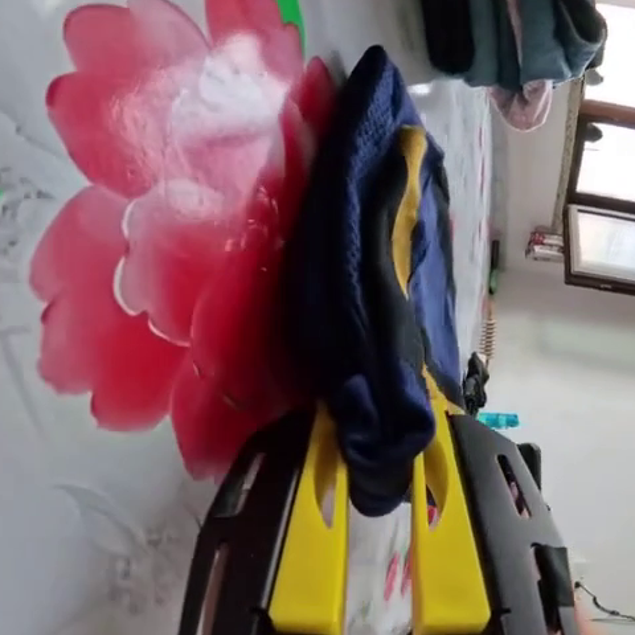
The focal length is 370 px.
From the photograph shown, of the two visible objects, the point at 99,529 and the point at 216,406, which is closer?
the point at 99,529

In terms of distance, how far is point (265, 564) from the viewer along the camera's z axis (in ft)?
0.21

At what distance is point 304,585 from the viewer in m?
0.06

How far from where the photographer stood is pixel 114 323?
8.2 centimetres

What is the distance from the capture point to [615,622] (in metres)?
0.83

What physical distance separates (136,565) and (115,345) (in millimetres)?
58

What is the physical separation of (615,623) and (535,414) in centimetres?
104.1

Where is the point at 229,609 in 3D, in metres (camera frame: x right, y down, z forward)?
(-0.019, 0.052, 0.055)

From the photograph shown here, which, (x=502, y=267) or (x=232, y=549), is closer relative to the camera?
(x=232, y=549)

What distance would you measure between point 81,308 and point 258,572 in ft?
0.22

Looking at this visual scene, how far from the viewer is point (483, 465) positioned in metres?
0.08

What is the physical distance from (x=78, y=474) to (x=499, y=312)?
1.99m

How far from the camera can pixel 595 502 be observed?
45.51 inches

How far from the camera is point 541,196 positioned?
1.50 meters

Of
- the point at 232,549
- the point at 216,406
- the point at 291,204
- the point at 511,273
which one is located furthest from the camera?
the point at 511,273

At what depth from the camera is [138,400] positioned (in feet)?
0.29

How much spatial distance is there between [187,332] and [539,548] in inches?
4.07

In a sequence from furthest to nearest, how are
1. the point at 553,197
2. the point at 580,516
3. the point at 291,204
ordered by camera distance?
the point at 553,197 > the point at 580,516 > the point at 291,204

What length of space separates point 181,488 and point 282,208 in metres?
0.10

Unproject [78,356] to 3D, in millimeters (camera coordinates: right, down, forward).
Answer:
(-52, 6, 74)

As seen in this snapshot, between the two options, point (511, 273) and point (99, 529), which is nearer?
point (99, 529)

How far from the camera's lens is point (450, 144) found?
480 mm

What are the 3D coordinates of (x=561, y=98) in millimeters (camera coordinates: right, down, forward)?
(853, -890, 1113)
